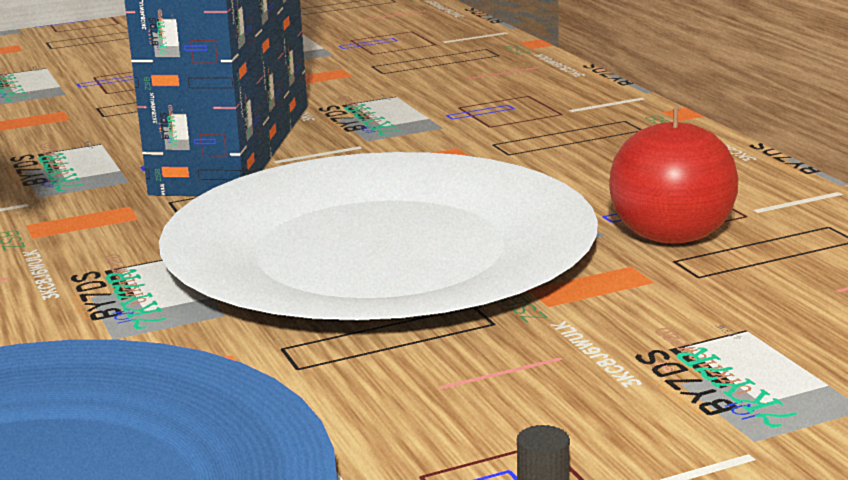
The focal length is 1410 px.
the cap at (543, 453) or point (93, 313) in front	The cap at (543, 453).
camera range to the plate at (378, 235)	74.0 centimetres.
Euclidean the plate at (378, 235)–the cap at (543, 453)	25.2 centimetres.
depth margin point (526, 96) over point (175, 84)	18.2 centimetres.
